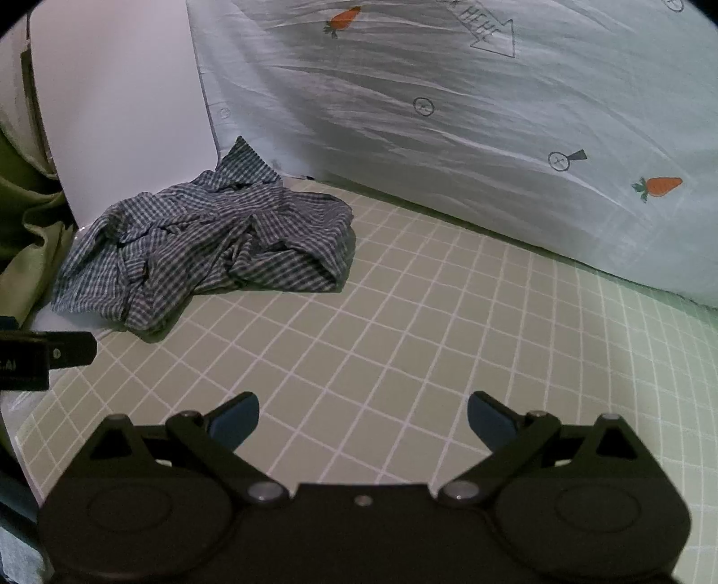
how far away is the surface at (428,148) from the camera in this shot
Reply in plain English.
The z-distance from the camera to the surface at (428,148) is 428 mm.

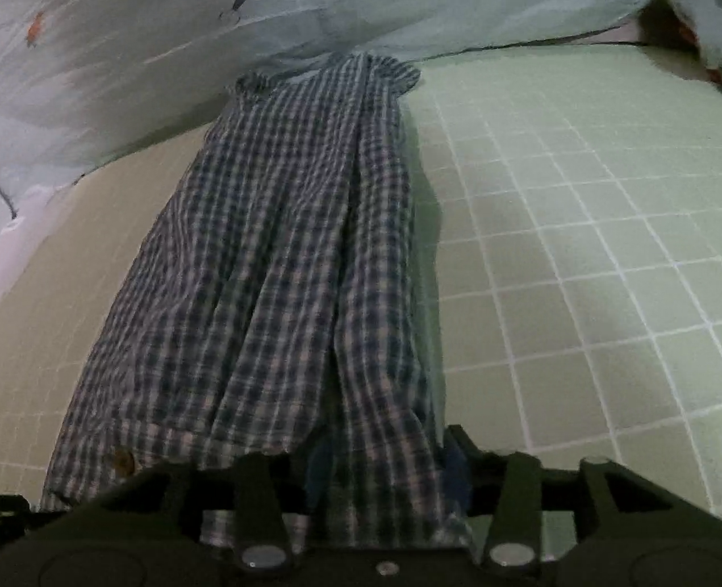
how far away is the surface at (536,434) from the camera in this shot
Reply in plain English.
The z-distance from the camera to the surface at (536,434) is 168 mm.

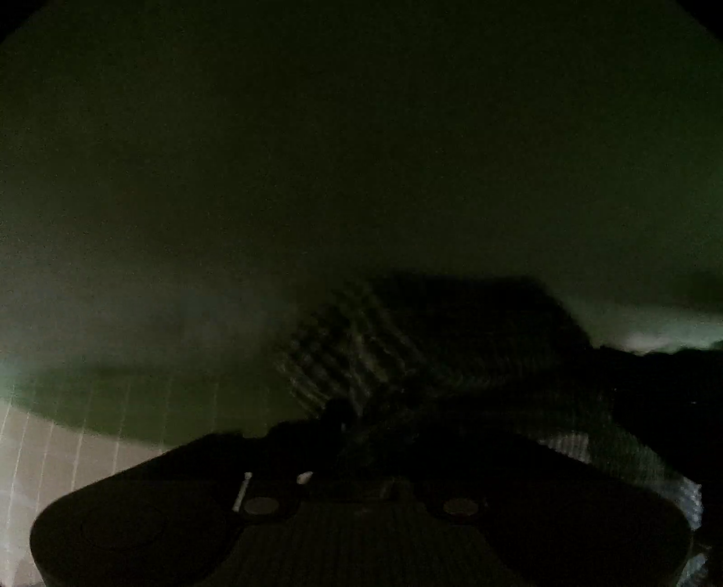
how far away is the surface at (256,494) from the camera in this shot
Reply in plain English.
The z-distance from the camera to the surface at (256,494) is 64 mm.

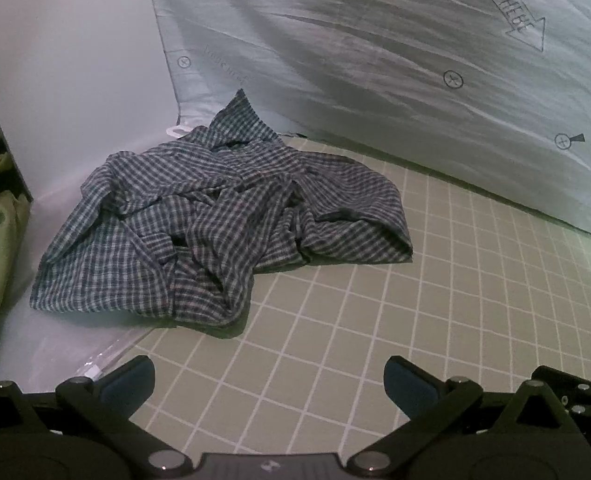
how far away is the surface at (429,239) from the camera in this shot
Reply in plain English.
The z-distance from the camera to the surface at (429,239) is 433 mm.

